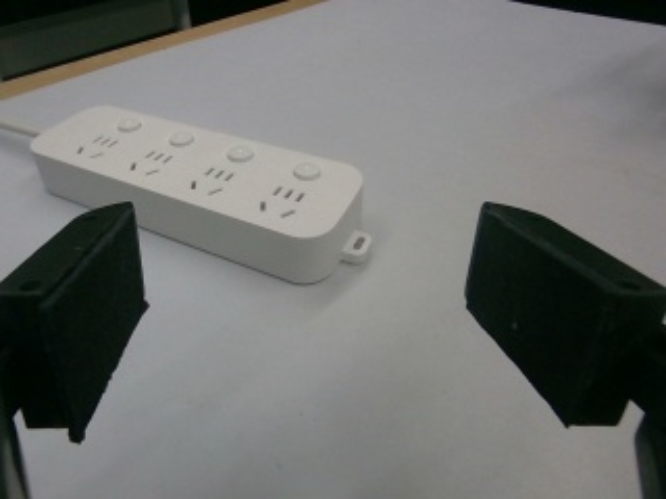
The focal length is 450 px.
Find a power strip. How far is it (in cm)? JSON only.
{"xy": [205, 188], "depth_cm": 23.9}
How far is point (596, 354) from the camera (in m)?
0.07
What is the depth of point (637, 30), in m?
0.49
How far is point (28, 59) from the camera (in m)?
1.59
